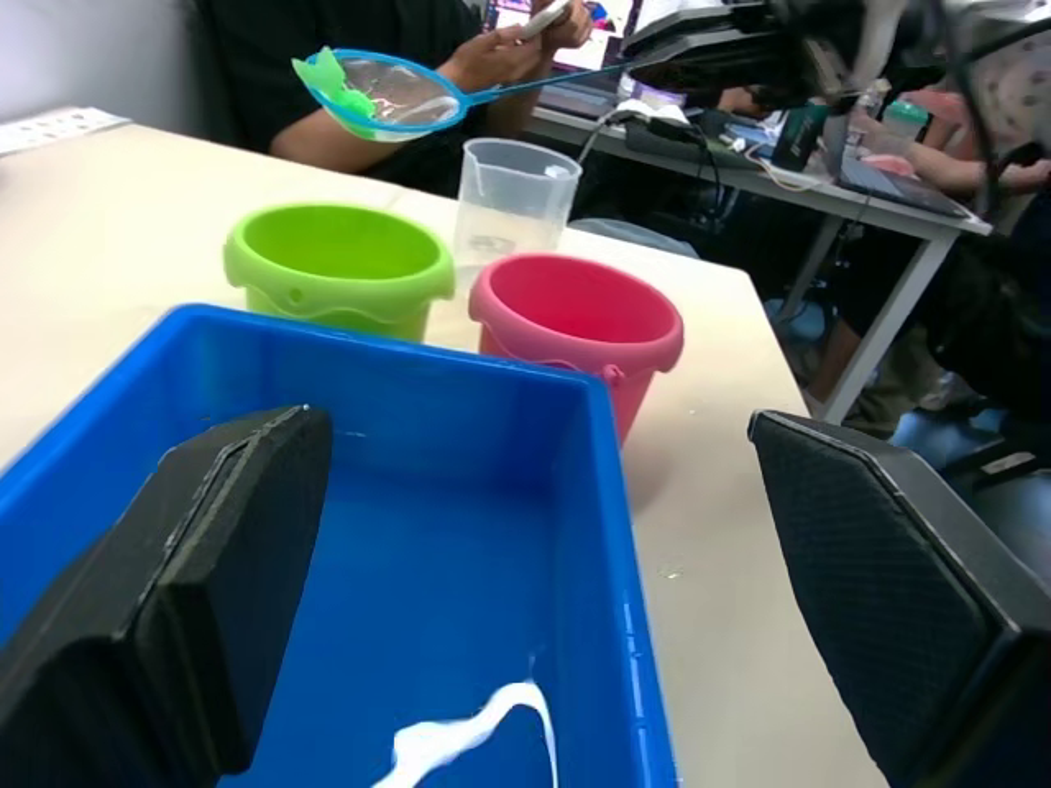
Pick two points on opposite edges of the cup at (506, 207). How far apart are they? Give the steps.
Physical size: about 9.2 cm
Opposite edges: (460, 202), (569, 215)
Size in the image = sqrt((569 - 460)^2 + (215 - 202)^2) = 110 px
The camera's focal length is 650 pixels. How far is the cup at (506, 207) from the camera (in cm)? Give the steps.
Depth = focal length * physical size / size in the image = 650 * 9.2 / 110 = 54.4 cm
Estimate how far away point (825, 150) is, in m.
1.21
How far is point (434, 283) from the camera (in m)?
0.34
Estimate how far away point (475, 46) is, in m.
0.80
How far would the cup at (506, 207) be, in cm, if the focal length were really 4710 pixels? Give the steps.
Depth = focal length * physical size / size in the image = 4710 * 9.2 / 110 = 393.9 cm
